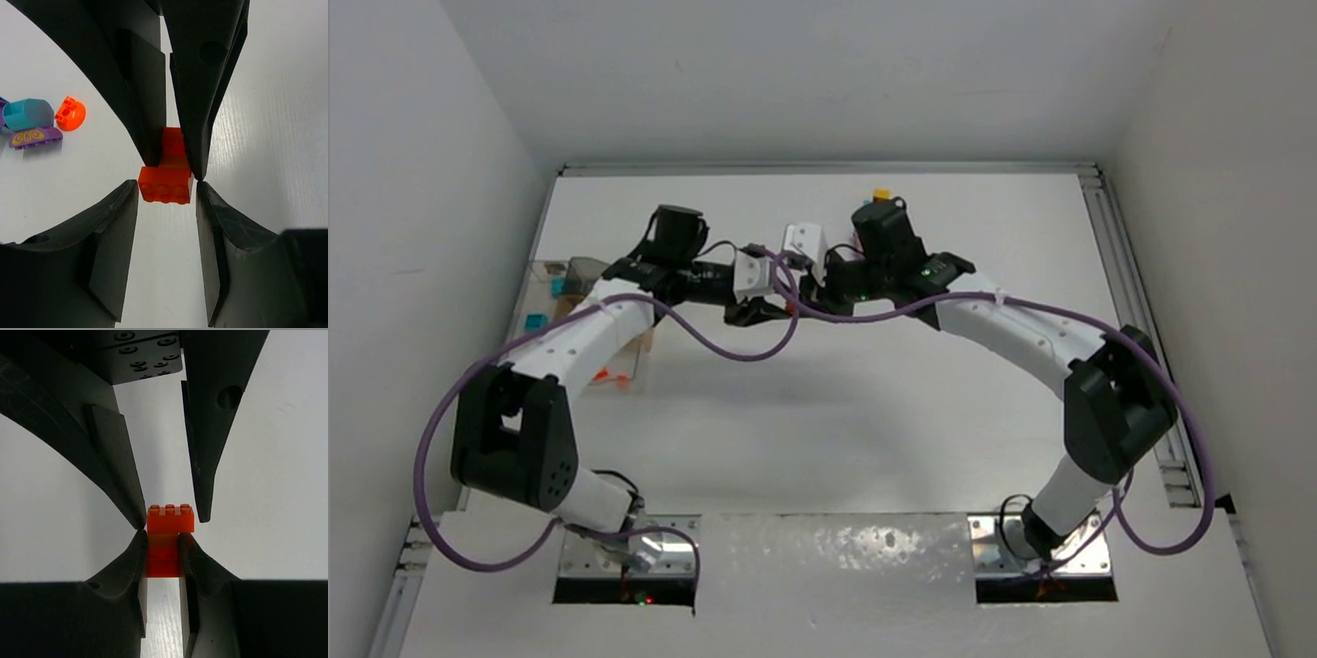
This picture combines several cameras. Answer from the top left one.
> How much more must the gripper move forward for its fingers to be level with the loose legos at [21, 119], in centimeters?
17.9cm.
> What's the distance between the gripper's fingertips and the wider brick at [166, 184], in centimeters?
1.4cm.
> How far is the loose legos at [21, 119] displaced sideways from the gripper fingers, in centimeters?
18.9cm left.
